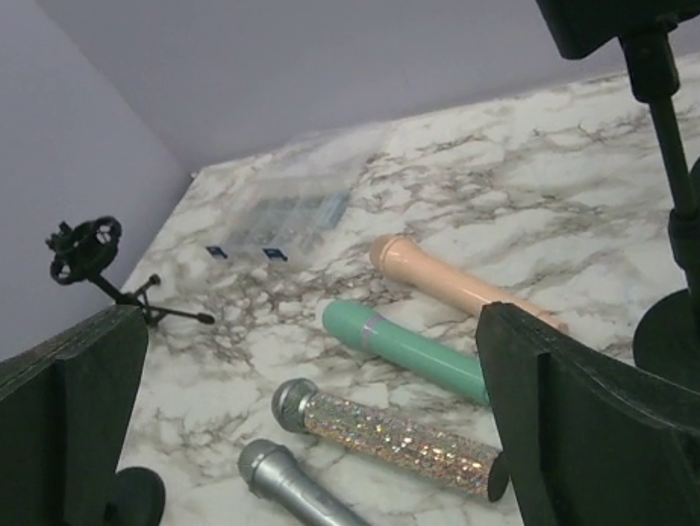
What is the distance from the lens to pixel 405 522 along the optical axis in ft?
1.567

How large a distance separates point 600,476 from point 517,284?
50.7 centimetres

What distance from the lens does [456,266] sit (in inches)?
24.90

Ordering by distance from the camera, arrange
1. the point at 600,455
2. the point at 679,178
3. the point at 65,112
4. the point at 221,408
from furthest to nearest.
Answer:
the point at 65,112, the point at 221,408, the point at 679,178, the point at 600,455

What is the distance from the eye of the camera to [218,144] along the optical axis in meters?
1.073

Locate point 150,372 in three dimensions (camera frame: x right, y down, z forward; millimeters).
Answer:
(-259, 141, 771)

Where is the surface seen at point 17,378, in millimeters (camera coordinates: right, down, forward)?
(-53, 18, 94)

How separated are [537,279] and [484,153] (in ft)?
0.731

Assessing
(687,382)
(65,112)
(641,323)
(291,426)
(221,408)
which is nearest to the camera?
(687,382)

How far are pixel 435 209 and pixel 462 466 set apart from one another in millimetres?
338

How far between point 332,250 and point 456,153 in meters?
0.201

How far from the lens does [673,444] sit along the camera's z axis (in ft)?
0.222

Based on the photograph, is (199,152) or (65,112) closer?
(65,112)

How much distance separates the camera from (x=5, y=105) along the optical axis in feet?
2.866

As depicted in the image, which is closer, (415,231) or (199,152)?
(415,231)

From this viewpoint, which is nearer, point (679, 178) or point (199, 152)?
point (679, 178)

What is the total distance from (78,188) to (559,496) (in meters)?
1.000

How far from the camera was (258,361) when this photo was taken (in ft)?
2.254

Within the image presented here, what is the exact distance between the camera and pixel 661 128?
1.024ft

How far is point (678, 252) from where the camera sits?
368 mm

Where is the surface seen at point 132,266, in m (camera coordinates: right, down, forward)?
(-0.382, 0.005, 1.034)

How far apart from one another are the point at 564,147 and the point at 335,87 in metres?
0.365

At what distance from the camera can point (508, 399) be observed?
13.0cm
